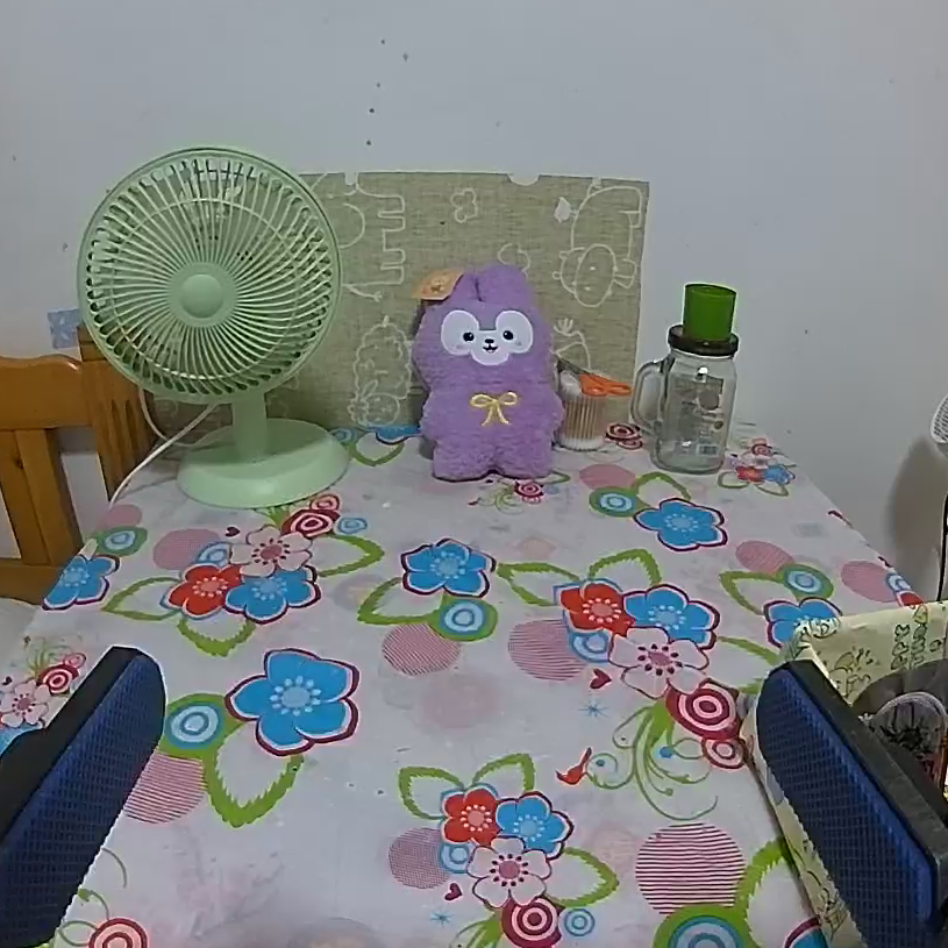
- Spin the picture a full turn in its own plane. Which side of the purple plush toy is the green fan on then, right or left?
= left
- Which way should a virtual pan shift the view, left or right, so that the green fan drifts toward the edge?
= right
